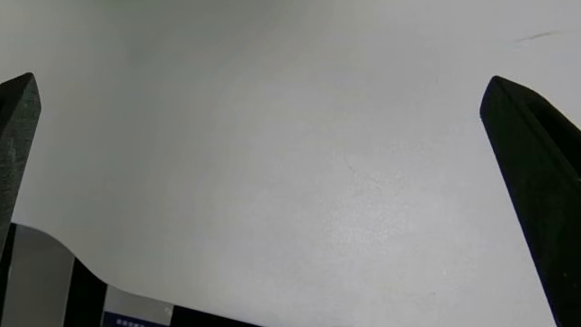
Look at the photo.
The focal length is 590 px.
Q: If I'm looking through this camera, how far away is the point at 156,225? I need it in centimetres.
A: Roughly 33.1cm.
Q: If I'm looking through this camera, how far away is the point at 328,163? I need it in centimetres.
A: Roughly 32.7cm.
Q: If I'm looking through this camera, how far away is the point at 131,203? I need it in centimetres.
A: Roughly 32.9cm.
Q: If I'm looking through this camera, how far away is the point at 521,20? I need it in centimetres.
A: Roughly 31.6cm.
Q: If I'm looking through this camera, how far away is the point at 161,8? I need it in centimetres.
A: Roughly 31.0cm.
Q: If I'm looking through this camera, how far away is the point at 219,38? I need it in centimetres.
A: Roughly 31.3cm.
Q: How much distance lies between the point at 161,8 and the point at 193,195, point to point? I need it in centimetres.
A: Roughly 10.6cm.
